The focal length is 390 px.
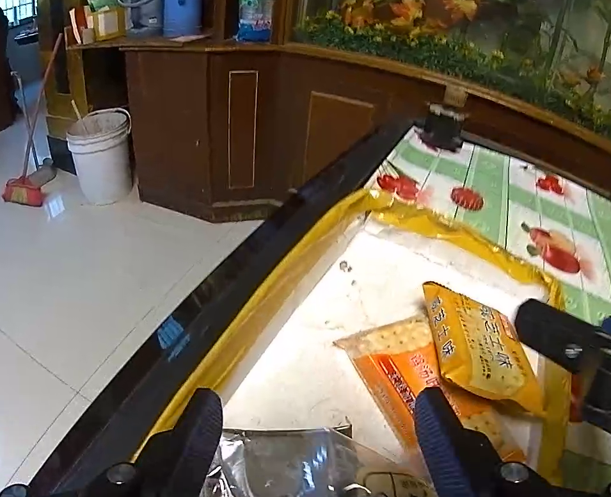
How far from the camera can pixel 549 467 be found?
0.158 metres

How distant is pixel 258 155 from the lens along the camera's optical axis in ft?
4.973

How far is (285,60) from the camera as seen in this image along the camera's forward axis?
50.14 inches

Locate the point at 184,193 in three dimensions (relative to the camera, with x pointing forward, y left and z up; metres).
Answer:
(1.588, 0.503, 0.238)

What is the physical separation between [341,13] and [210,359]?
1.338 m

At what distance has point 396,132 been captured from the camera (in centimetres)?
56.5

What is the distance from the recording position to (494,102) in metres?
1.074

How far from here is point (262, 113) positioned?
1407 mm

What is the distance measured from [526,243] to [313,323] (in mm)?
271

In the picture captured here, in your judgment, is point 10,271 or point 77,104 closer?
point 10,271

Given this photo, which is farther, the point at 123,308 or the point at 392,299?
the point at 123,308

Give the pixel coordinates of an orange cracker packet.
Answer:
[393,366]

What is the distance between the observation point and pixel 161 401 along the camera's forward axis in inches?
7.97

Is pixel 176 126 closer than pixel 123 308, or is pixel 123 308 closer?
pixel 123 308

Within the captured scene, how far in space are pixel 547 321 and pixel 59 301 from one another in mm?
1480

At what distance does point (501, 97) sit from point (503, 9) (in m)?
0.301

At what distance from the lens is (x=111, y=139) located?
1.537 meters

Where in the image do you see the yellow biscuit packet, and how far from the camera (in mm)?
(484, 350), 210 mm

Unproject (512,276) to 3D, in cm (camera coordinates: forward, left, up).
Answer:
(29.4, -17.1, -2.0)
